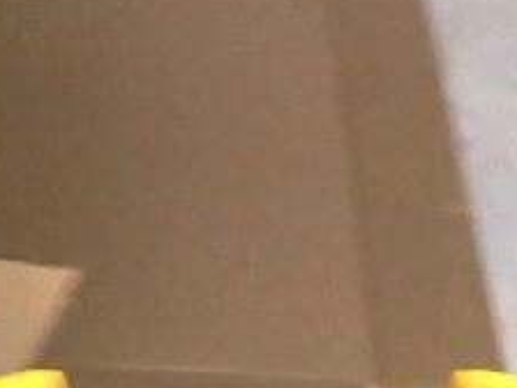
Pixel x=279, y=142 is 0.0 cm above the table.
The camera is 27.5 cm above the table.
